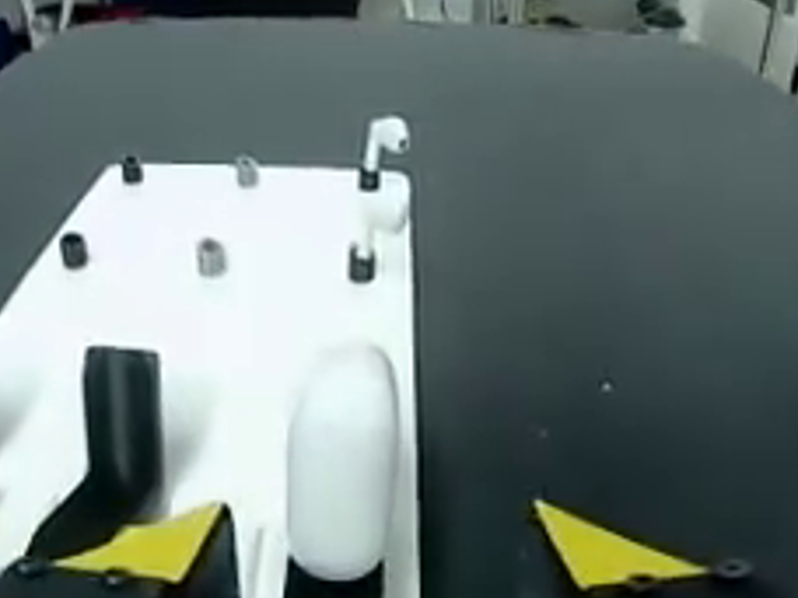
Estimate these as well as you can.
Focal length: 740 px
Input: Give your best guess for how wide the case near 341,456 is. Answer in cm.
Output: 2.3 centimetres.
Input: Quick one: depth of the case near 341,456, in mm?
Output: 142 millimetres.
